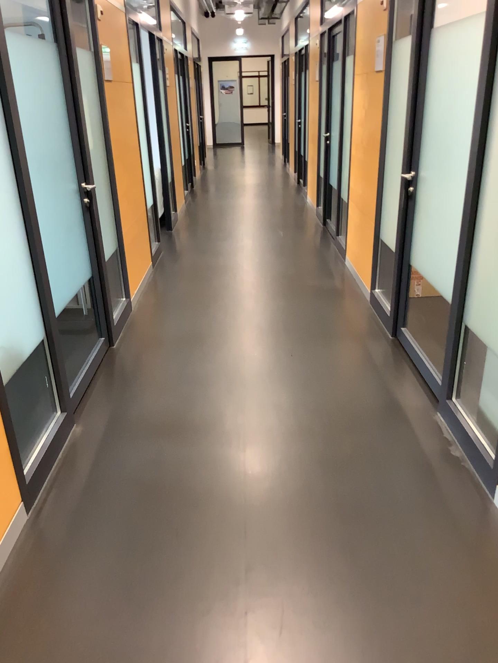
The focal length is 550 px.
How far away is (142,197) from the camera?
4758 millimetres

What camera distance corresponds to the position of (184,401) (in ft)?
9.47

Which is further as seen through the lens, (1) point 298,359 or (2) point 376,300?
(2) point 376,300

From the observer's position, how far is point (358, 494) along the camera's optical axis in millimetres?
2176

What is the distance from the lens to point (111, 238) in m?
3.65

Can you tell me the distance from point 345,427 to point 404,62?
2.31m

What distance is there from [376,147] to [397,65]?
52 cm

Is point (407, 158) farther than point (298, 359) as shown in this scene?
Yes

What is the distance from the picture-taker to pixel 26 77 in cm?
224

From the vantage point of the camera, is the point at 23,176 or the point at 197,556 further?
the point at 23,176

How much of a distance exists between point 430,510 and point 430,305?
7.19ft

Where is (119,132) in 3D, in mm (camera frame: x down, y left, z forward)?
(-1353, 904, 3869)

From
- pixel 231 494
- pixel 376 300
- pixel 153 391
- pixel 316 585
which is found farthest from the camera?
pixel 376 300

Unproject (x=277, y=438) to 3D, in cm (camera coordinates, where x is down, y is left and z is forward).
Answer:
(53, -14, 256)

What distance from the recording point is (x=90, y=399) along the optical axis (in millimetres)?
2947

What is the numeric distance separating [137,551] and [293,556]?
54cm

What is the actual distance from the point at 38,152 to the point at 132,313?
176cm

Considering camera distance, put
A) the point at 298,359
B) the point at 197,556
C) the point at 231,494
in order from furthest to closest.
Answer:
1. the point at 298,359
2. the point at 231,494
3. the point at 197,556

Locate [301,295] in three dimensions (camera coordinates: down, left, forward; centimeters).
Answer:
(-23, -42, 432)

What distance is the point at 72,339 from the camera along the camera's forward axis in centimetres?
326

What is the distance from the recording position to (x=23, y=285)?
7.31 feet

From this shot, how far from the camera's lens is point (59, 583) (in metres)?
1.82

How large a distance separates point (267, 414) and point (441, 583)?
3.85ft
